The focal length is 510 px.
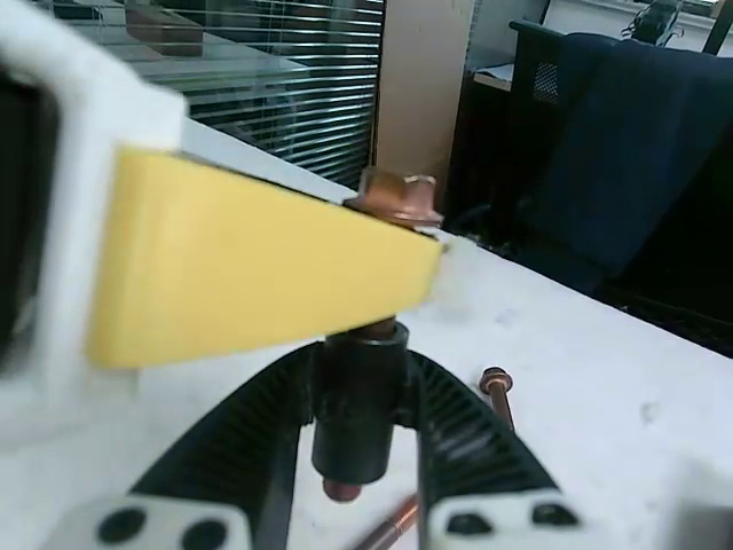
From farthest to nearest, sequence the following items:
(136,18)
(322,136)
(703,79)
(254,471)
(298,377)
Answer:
(322,136) > (136,18) > (703,79) > (298,377) > (254,471)

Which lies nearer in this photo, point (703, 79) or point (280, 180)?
point (703, 79)

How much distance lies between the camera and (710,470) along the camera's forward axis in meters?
0.293

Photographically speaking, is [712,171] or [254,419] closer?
[254,419]

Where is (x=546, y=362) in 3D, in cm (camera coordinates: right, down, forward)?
(11.5, 5.9, 35.1)

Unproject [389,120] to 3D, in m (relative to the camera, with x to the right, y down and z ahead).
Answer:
(0.033, -0.390, 1.304)

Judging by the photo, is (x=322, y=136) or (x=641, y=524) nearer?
(x=641, y=524)

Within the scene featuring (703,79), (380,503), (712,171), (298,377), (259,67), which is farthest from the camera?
(259,67)

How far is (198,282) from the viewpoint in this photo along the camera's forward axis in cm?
6.6

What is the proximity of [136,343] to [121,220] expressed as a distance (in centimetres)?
1.5

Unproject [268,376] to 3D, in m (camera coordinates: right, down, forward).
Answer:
(-0.025, 0.023, 0.119)

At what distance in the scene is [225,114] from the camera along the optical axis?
1.015 meters

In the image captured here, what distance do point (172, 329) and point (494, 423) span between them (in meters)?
0.066

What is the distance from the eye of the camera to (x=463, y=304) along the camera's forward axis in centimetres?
39.4

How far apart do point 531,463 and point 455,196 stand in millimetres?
1728

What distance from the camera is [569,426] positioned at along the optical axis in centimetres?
30.3

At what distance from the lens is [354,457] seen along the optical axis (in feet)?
0.400

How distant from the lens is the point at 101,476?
0.754ft

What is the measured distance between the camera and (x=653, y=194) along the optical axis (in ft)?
1.514

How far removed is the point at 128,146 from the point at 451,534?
67mm

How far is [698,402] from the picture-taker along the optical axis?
343 millimetres

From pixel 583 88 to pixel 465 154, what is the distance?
4.187 ft

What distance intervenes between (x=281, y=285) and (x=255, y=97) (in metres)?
1.074
